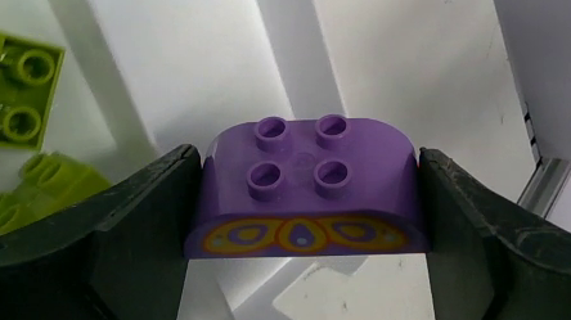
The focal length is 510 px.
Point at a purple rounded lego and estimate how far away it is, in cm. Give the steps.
Location: (305, 189)
Edges: (200, 189), (416, 182)
Span in pixels = sqrt((416 - 200)^2 + (189 - 182)^2) = 216 px
Physical span: about 5.4 cm
Depth = focal length * physical span / span in pixels = 510 * 5.4 / 216 = 12.8 cm
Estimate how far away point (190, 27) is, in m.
0.20
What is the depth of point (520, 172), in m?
0.43
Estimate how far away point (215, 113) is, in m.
0.21
